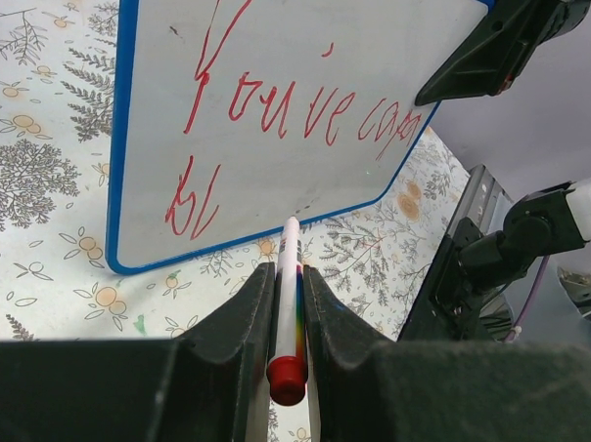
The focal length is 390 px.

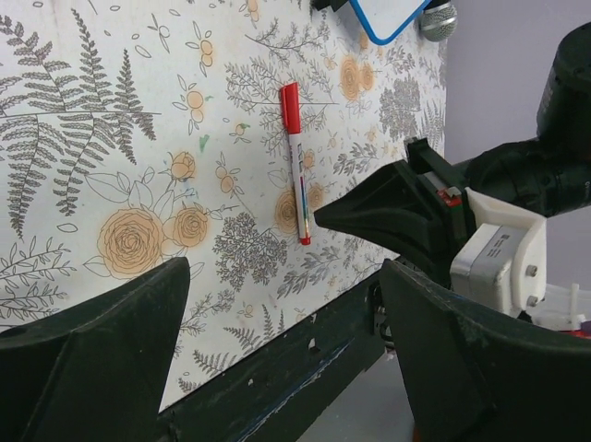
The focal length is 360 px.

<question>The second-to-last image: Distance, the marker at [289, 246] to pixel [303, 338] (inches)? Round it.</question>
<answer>3 in</answer>
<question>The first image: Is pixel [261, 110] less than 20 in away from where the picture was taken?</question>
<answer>yes</answer>
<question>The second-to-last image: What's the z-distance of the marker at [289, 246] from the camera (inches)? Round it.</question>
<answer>7 in</answer>
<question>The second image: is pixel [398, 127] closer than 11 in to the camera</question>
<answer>no</answer>
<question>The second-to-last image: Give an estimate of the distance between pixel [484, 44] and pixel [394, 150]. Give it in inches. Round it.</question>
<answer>4 in</answer>
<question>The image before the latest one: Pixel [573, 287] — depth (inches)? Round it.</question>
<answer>27 in</answer>
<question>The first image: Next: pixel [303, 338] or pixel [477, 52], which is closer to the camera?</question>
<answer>pixel [303, 338]</answer>
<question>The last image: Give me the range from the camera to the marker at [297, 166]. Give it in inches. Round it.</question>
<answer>13 in</answer>
